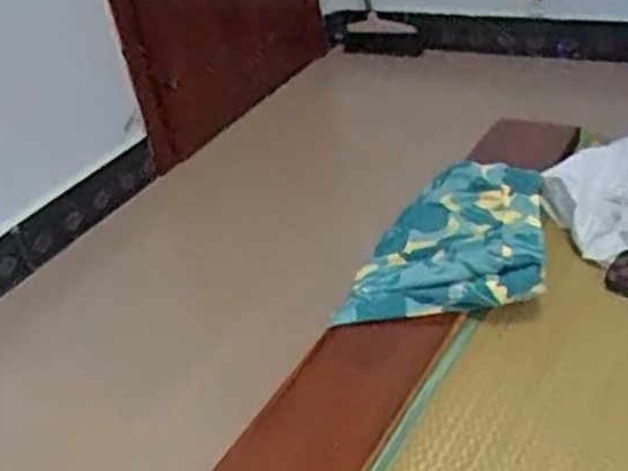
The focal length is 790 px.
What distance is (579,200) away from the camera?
0.847m

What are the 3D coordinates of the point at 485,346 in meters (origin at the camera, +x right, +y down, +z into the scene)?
(0.159, 0.103, 0.726)

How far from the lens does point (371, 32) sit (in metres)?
2.424

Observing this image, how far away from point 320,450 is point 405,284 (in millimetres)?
193

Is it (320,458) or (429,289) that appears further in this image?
(429,289)

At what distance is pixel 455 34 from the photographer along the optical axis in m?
2.159

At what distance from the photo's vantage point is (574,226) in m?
0.861

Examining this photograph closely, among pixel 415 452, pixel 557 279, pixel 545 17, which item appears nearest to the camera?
pixel 415 452

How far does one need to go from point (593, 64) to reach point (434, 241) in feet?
4.558

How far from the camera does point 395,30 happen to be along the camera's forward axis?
7.755 ft

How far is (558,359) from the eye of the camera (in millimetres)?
716

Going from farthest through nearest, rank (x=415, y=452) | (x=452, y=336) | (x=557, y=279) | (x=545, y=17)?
(x=545, y=17) → (x=557, y=279) → (x=452, y=336) → (x=415, y=452)

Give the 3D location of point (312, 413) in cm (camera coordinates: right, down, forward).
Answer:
(-0.1, 15.5, 68.6)

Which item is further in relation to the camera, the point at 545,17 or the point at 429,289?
the point at 545,17

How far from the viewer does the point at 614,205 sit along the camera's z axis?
0.837 metres

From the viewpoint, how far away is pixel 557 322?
751 millimetres

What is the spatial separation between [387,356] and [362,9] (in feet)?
5.896

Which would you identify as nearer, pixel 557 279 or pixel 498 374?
pixel 498 374

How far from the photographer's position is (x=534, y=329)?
0.748m

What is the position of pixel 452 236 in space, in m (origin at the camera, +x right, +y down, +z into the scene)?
(0.143, 0.001, 0.816)

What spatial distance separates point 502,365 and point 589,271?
180mm

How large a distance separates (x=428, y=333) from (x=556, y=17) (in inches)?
58.91

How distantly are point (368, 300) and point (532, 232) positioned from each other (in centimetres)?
17.9
